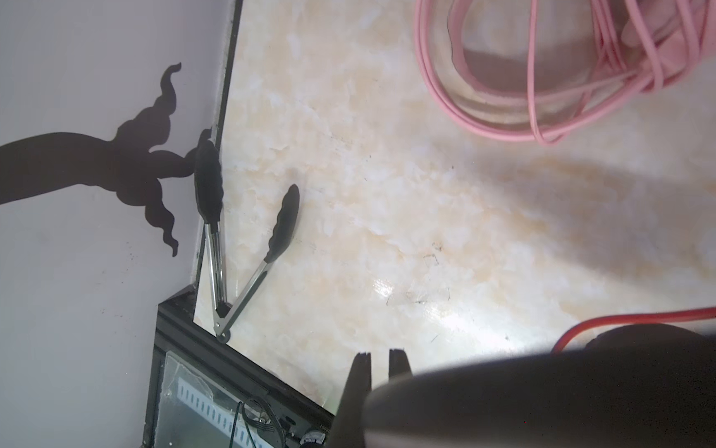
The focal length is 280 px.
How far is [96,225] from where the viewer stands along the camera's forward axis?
342 mm

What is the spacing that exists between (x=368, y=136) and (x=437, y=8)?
0.400ft

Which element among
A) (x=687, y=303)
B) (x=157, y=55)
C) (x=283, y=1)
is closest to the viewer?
(x=687, y=303)

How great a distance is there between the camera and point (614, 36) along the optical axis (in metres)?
0.183

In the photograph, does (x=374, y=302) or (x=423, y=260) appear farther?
(x=374, y=302)

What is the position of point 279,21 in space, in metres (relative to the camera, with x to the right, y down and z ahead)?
(-0.084, -0.205, 0.298)

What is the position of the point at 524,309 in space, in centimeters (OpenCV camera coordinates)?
(15.7, 7.5, 25.3)

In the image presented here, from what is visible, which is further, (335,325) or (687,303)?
(335,325)

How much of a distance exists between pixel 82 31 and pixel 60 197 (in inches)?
6.03

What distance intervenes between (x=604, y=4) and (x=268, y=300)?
42.0 cm

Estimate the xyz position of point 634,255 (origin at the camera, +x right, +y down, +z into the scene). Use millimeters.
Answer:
(227, 24, 213)

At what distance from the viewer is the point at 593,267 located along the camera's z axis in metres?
0.226

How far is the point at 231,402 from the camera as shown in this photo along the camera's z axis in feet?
1.378

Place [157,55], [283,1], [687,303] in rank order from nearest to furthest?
[687,303], [283,1], [157,55]

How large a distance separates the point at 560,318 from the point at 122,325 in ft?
1.789

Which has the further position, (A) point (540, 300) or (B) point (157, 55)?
(B) point (157, 55)

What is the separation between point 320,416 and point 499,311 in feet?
0.853

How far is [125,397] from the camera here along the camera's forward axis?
1.550 feet

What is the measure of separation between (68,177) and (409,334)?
1.265 ft

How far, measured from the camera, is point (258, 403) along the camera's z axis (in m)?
0.394

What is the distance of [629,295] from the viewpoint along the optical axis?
0.720ft

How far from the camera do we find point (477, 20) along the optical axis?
226 millimetres

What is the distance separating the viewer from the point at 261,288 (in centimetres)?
37.0
